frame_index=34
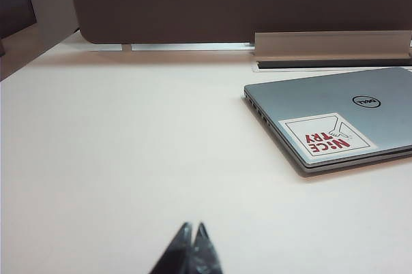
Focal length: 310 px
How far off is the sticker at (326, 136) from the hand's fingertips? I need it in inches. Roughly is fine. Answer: Approx. 13 inches.
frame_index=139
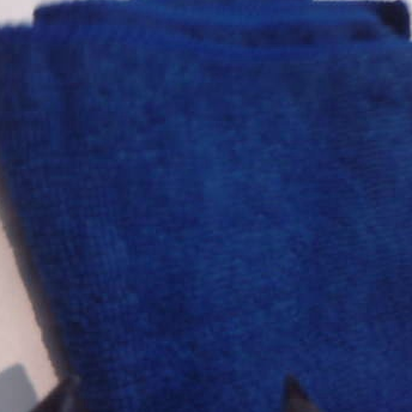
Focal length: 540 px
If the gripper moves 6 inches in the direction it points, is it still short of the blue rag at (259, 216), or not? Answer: No.
